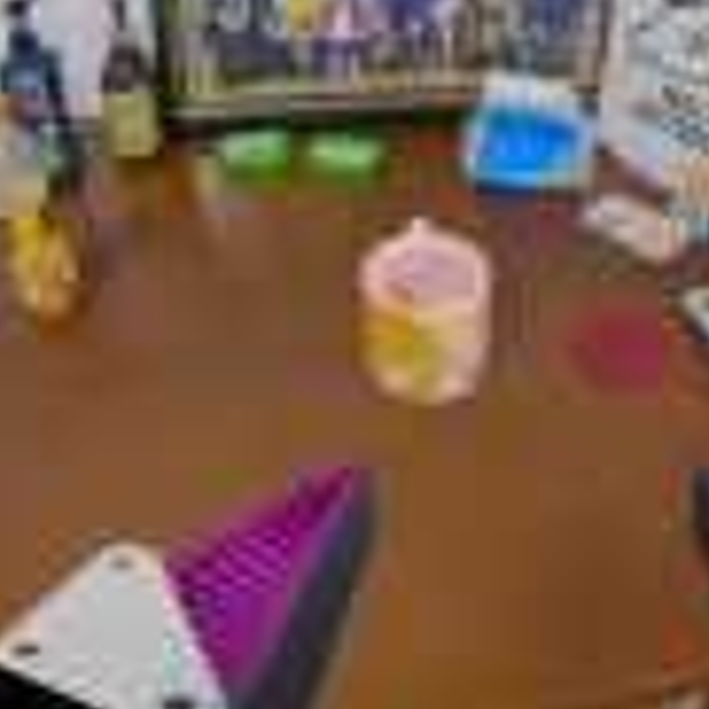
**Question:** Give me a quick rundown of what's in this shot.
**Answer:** A gripper with purple ridged fingers reaches over a brown tabletop holding a patterned mug, some bottles, two small green items, a blue and white packet and a framed picture at the back.

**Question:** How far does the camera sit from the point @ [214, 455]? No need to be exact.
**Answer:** Roughly 498 millimeters

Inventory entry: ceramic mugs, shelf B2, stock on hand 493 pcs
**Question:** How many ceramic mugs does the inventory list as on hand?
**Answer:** 493 pcs

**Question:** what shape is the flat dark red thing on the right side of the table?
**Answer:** Round, like a disc

